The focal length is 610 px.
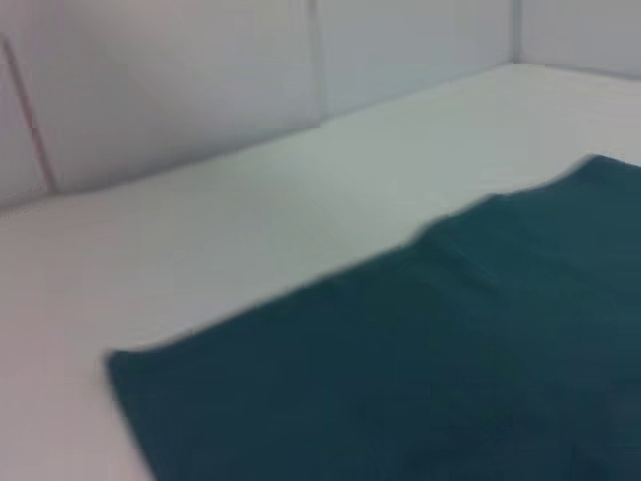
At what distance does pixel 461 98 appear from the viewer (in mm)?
937

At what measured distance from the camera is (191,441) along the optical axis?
1.221 ft

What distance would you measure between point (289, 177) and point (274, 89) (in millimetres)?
191

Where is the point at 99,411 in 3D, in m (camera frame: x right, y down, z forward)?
(-0.142, 0.111, 0.408)

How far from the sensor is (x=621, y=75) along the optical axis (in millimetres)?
926

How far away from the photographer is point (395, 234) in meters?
0.577

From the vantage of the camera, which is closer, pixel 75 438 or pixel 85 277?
pixel 75 438

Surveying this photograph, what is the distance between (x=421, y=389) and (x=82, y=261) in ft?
1.257

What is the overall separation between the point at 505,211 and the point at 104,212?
1.481 ft

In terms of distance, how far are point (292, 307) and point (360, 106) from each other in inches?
21.25

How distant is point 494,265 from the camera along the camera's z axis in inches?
19.84

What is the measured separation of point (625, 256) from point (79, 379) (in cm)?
42.9

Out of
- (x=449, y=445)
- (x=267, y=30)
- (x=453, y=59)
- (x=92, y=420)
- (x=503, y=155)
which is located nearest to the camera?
(x=449, y=445)

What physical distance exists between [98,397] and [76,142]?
440 millimetres

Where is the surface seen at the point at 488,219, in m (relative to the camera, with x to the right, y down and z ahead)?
(0.162, -0.023, 0.570)

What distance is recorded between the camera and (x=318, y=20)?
0.867m

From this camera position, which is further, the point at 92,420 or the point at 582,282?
the point at 582,282

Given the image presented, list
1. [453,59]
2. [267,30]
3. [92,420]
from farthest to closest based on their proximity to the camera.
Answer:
1. [453,59]
2. [267,30]
3. [92,420]

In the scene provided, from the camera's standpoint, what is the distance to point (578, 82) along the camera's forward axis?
0.928 metres

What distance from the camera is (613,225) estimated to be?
1.752ft

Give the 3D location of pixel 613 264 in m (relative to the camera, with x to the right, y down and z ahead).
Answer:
(0.235, 0.015, 0.485)

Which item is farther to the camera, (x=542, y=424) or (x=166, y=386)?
(x=166, y=386)

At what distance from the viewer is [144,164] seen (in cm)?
81.6
